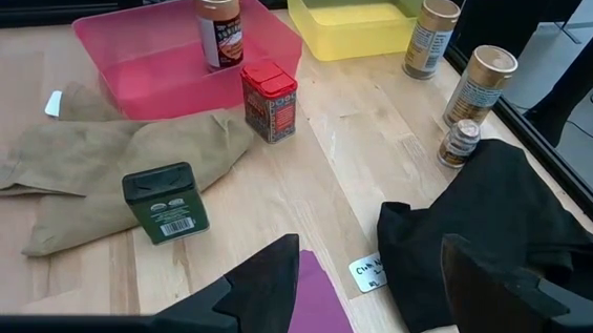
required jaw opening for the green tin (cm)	5.5
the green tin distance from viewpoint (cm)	29.8
